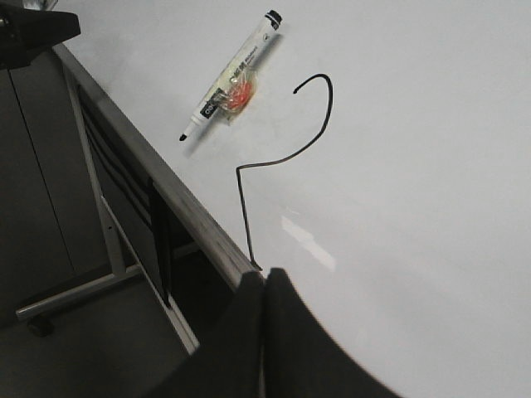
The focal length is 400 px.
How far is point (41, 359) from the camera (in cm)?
114.1
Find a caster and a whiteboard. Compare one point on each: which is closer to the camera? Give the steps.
Caster: at (39, 325), depth ≈ 118.8 cm
Whiteboard: at (395, 224), depth ≈ 24.3 cm
Comparison: 24.3 < 118.8
Closer: whiteboard
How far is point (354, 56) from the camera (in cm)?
30.5
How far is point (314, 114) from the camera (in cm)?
30.9
